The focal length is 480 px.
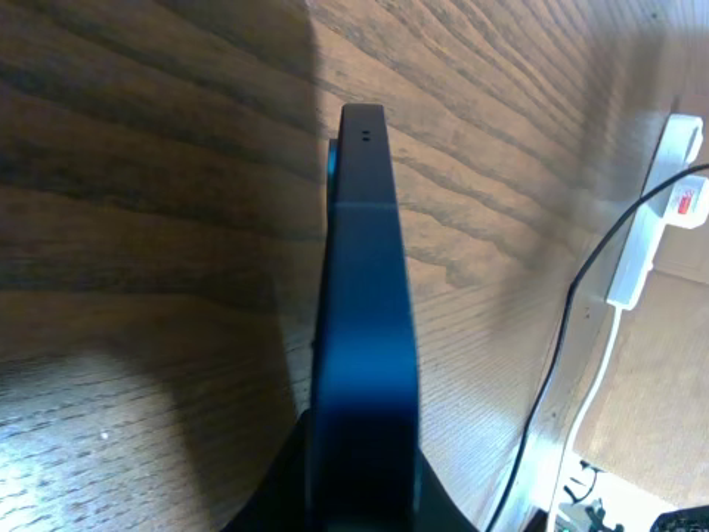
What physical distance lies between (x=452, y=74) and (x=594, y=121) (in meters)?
0.178

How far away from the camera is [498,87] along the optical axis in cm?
17.2

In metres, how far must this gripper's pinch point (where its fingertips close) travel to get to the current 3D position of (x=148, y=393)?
0.041

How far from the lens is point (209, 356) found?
10.5 centimetres

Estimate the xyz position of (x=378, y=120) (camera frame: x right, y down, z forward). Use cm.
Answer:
(0.5, -3.1, 10.2)

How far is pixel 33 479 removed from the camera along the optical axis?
0.082 m

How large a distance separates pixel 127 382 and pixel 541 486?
62.1 cm

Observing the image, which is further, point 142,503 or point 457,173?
point 457,173

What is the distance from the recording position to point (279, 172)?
4.10 inches

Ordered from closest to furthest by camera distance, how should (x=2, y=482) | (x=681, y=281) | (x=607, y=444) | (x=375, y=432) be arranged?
1. (x=375, y=432)
2. (x=2, y=482)
3. (x=681, y=281)
4. (x=607, y=444)

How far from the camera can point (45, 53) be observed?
2.55 inches

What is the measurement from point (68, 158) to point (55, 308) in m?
0.024

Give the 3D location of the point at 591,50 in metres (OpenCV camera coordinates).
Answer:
(0.118, -0.107, 0.238)

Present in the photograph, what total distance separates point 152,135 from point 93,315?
3.2 cm

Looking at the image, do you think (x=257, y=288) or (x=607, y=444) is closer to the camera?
(x=257, y=288)

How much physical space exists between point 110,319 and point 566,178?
10.03 inches

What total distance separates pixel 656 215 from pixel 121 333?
530 mm

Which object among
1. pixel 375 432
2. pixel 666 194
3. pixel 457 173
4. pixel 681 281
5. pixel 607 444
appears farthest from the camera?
pixel 607 444

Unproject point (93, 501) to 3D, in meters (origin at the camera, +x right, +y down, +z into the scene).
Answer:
(-0.051, 0.046, 0.093)

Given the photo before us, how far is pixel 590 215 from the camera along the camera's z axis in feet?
1.132

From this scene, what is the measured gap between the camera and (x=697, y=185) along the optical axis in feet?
1.488

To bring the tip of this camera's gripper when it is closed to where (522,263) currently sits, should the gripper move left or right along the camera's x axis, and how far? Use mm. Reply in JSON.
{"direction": "right", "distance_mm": 91}

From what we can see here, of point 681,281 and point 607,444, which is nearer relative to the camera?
point 681,281

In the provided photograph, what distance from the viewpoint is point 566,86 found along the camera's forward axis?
0.226 metres

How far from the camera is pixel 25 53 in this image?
6.3cm

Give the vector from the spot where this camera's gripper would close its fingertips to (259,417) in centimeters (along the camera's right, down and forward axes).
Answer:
(-2.4, 0.5, 2.9)

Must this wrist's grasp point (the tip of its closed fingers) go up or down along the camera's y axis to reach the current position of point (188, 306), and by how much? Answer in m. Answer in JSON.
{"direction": "up", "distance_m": 0.026}
